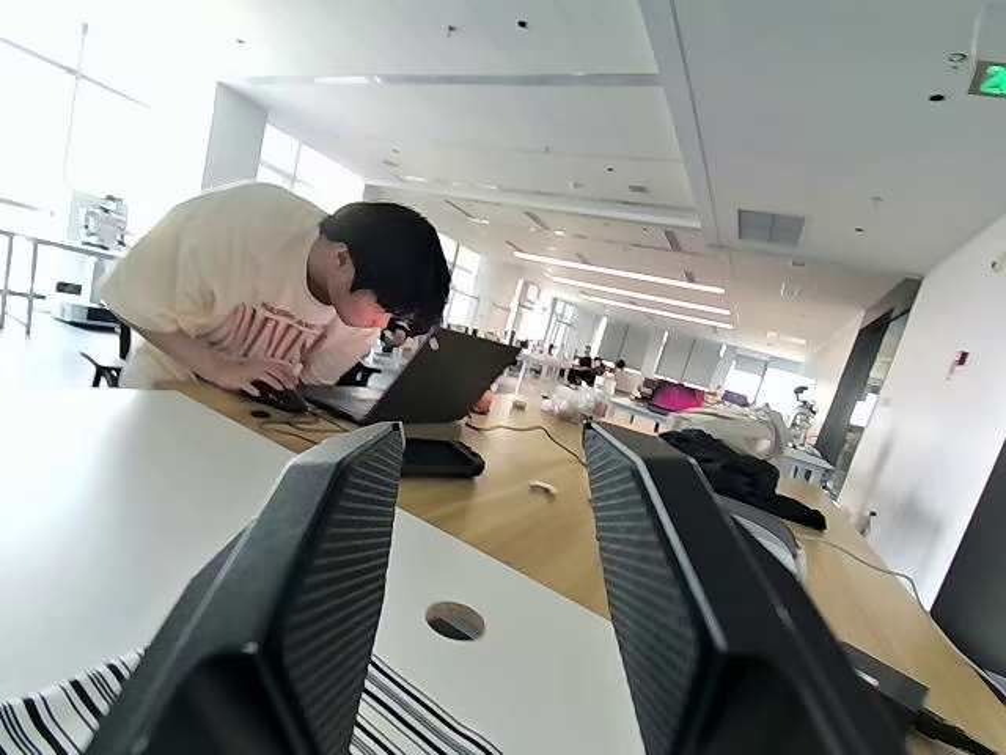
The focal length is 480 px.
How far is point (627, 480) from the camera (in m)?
0.07
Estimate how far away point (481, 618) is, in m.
0.39
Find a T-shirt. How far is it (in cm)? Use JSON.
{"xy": [217, 274], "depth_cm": 84.3}
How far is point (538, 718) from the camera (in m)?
0.31
